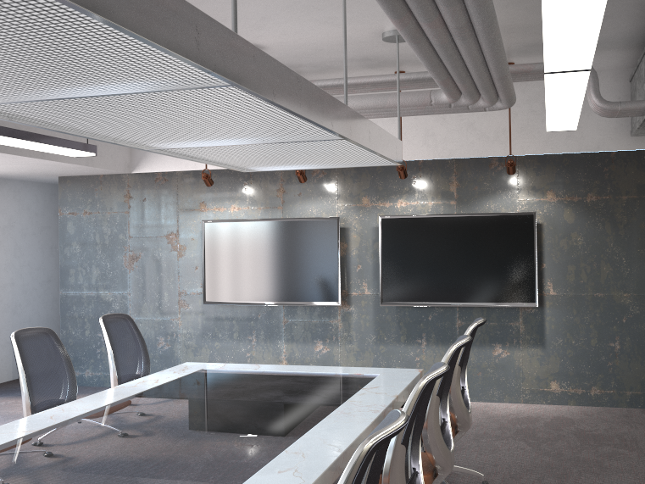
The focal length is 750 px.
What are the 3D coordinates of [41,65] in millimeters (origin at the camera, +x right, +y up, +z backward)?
(-973, 610, -2620)

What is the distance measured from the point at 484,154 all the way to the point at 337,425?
4591 millimetres

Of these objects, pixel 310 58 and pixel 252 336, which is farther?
pixel 252 336

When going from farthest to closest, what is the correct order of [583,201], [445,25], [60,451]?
[583,201] → [445,25] → [60,451]

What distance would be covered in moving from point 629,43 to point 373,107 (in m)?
2.29

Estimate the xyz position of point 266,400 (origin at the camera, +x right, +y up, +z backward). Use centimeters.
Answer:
(-33, -95, -451)

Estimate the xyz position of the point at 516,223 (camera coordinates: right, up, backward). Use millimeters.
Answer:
(1957, 188, -7528)

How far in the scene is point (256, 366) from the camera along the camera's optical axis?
573 cm

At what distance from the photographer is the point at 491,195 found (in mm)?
7725

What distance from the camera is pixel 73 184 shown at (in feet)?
30.1

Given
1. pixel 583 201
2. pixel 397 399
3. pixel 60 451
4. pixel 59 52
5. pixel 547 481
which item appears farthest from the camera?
pixel 583 201

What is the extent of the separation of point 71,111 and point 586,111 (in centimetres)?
551

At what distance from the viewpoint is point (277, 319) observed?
8418 mm

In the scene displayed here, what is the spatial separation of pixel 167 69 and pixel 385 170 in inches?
216

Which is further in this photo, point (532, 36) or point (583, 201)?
point (583, 201)

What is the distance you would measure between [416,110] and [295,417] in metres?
3.33

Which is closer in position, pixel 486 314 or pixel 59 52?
pixel 59 52

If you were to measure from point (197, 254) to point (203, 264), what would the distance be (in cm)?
22

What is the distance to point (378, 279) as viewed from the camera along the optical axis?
8.08m

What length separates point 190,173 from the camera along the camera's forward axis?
872 cm

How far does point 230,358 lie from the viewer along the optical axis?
8.59 metres

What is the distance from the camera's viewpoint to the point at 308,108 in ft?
12.2

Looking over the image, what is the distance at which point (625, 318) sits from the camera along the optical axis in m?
7.35
